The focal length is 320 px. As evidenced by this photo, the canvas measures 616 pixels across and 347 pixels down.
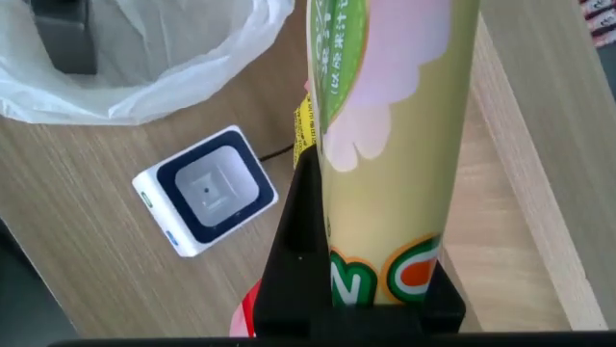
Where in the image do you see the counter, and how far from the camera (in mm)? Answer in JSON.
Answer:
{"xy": [86, 280], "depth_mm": 300}

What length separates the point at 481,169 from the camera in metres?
0.393

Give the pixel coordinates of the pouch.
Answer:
[395, 144]

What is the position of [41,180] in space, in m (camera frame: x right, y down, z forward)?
(-0.247, 0.007, 0.287)

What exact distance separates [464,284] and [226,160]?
1.484 feet

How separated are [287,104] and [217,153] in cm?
14.2

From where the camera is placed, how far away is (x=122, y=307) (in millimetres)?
313

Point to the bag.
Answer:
(164,58)

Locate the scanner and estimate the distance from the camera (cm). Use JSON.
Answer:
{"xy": [205, 190], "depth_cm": 32.1}

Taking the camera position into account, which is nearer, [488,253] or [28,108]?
[28,108]

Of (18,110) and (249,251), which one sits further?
(249,251)

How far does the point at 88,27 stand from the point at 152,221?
0.189 meters

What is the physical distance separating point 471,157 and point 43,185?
46.1cm

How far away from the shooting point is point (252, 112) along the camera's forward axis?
1.312 ft

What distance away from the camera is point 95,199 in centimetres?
30.7

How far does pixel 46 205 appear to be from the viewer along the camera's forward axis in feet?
0.945

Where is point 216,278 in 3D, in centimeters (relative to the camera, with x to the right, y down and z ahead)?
(-10.7, 12.0, 36.1)

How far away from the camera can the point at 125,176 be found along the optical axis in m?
0.320

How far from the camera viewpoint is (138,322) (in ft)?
1.046

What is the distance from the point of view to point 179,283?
341 millimetres

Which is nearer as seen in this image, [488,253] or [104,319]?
[104,319]
